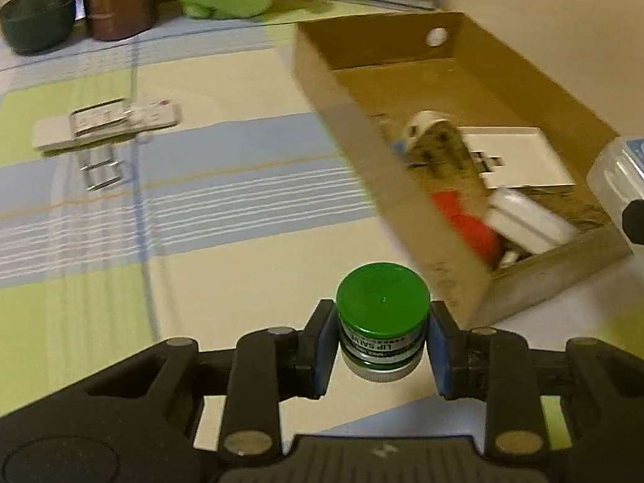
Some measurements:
> Which way, left or right in the camera view, would the green-capped little jar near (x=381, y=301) need to slide to close the horizontal gap with the white remote?
Left.
> From the camera's spot, on which side of the green-capped little jar should I tell someone to look for the white remote, right or left?
Left.
> If your eyes travel down the frame, which of the white remote or the green-capped little jar is the final one they meet?
The green-capped little jar.
